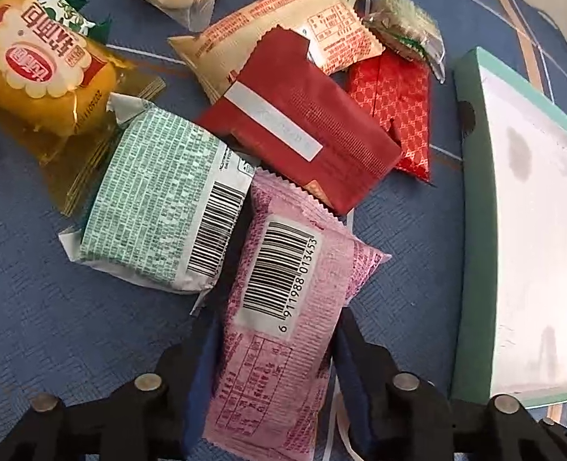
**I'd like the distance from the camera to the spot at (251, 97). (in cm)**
~11.9 centimeters.

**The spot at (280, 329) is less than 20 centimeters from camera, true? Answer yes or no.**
Yes.

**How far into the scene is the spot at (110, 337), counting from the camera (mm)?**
~121 millimeters.

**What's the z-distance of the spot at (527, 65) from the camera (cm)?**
~26.9 centimeters.

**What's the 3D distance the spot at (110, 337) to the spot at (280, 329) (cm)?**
~6.9 centimeters.

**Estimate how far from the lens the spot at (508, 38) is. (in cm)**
~27.1 centimeters.

